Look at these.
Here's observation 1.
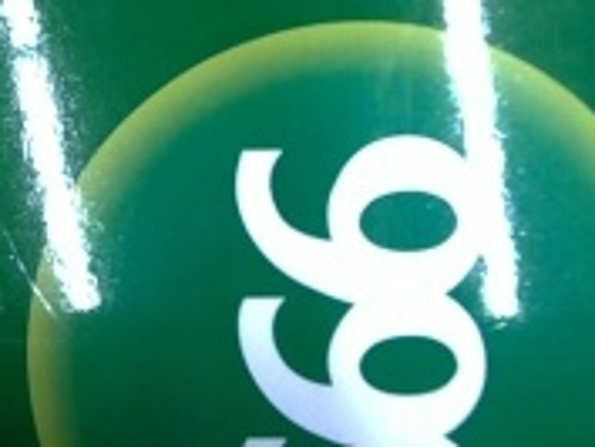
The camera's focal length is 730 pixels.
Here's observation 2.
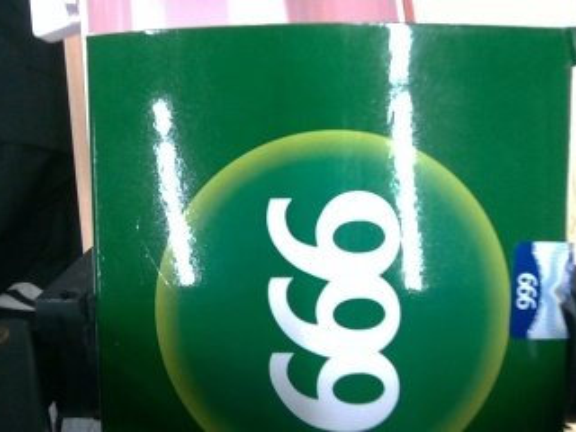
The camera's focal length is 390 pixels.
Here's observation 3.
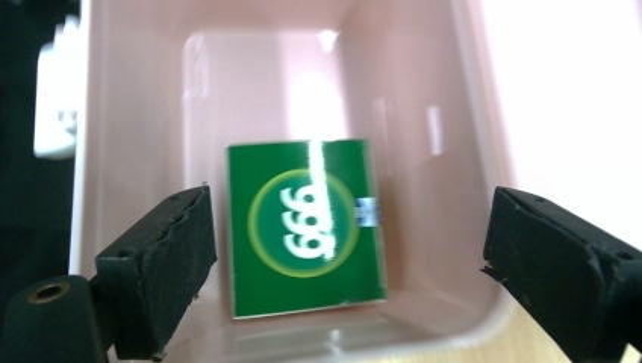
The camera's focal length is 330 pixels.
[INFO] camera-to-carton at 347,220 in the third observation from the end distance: 0.059 m.
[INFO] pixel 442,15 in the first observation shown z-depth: 0.057 m.
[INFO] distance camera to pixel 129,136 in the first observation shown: 0.057 m.
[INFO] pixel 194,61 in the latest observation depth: 0.270 m.
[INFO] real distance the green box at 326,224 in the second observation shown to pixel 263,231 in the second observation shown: 0.009 m.
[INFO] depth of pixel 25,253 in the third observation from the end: 0.058 m.
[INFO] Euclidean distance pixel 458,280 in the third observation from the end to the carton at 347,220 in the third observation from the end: 0.010 m.
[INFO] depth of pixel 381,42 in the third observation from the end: 0.057 m.
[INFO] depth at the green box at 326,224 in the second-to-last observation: 0.057 m.
